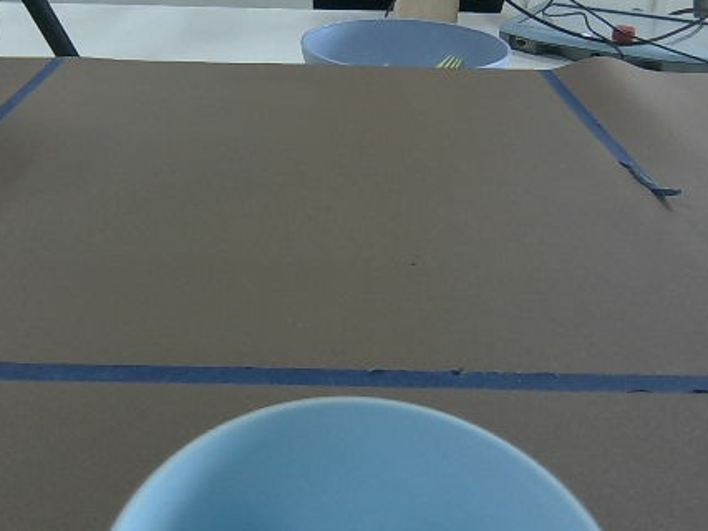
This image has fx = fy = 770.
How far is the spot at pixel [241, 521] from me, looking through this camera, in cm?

13.9 centimetres

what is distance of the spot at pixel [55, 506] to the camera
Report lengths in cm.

22.9 centimetres

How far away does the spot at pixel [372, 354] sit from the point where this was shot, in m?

0.299 metres

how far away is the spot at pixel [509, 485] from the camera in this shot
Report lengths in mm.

133 millimetres

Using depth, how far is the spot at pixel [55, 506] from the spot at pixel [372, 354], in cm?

12.4 centimetres

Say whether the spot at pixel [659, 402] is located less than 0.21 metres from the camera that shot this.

No

